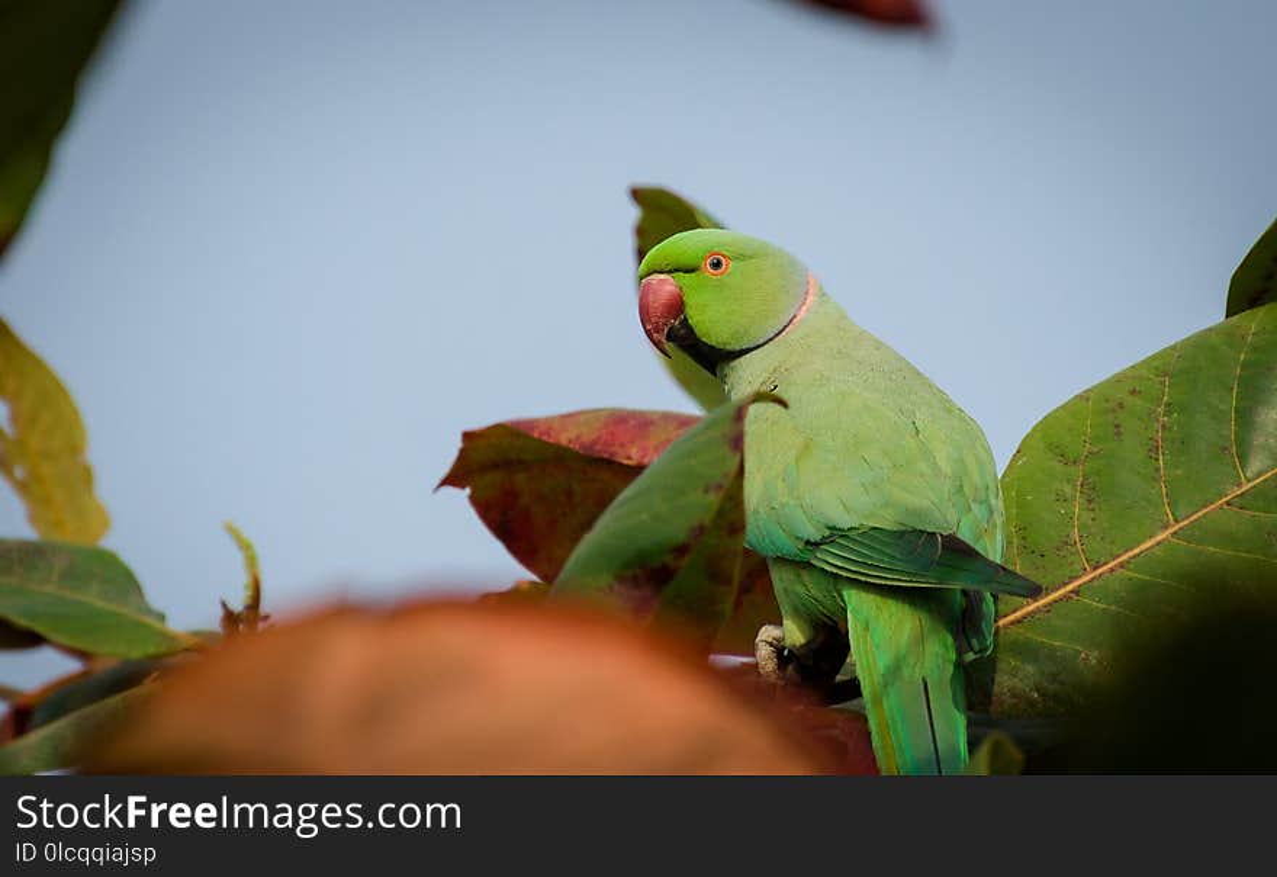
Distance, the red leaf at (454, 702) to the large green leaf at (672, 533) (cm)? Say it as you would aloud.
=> Sixteen centimetres
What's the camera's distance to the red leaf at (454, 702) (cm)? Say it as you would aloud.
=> Forty-two centimetres
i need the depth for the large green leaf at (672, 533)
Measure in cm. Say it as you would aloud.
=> Fifty-eight centimetres
